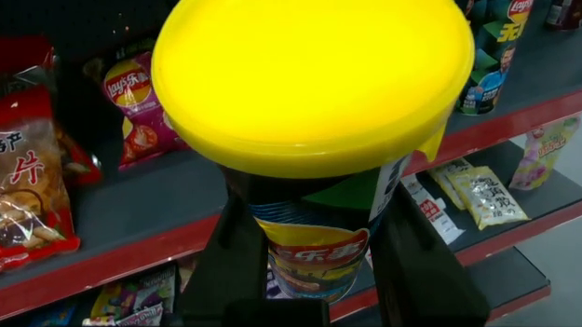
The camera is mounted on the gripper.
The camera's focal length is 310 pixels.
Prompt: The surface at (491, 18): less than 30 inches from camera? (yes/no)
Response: yes

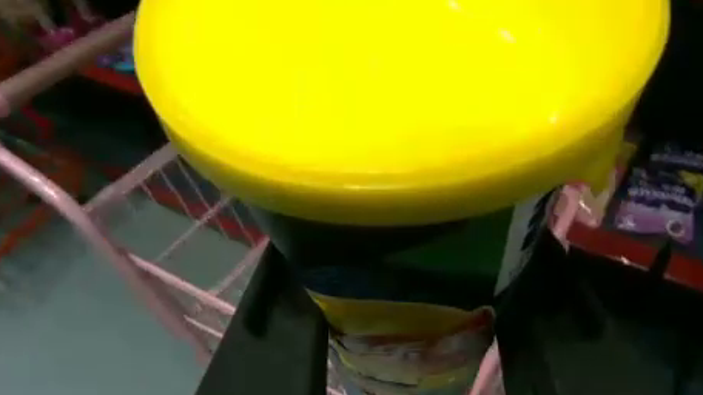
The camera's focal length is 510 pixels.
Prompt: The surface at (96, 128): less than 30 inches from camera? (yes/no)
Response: no

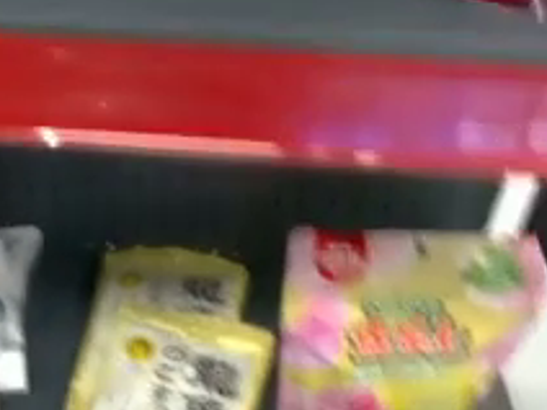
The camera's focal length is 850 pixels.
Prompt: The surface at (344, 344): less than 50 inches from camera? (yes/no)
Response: yes

